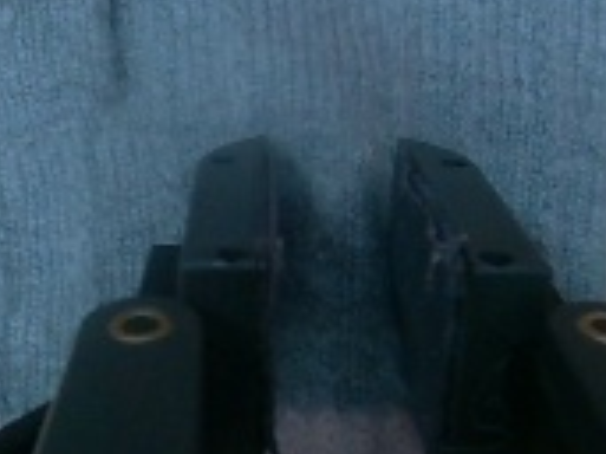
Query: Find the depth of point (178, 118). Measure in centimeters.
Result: Point (178, 118) sits about 9.6 centimeters away.
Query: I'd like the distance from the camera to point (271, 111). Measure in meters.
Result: The camera is 0.097 meters from point (271, 111).
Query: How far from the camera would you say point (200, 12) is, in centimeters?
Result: Depth: 9.9 centimeters.
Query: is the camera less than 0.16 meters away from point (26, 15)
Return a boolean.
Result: True
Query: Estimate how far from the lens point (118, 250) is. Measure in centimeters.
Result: 9.2 centimeters or so.
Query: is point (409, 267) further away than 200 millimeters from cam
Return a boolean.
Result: False
